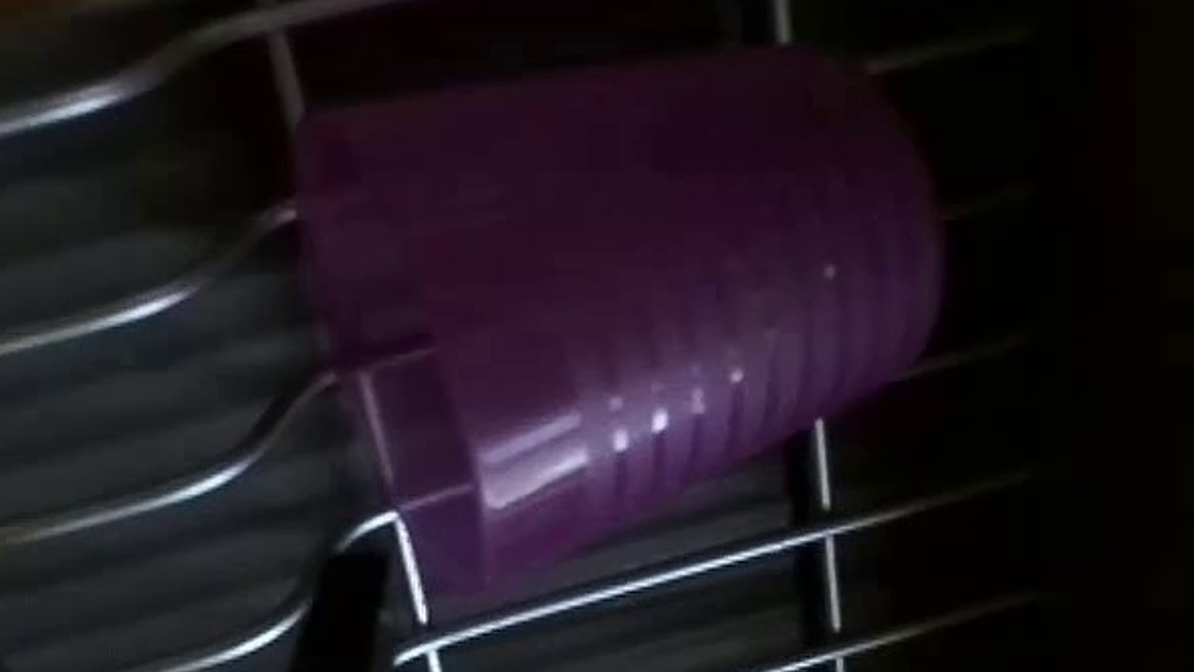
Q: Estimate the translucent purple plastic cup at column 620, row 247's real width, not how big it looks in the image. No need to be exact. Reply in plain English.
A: Roughly 63 mm.
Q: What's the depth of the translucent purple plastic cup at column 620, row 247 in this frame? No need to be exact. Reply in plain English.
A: Somewhere near 200 mm.
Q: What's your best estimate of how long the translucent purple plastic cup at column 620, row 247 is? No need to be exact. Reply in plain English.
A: I'd say 105 mm.
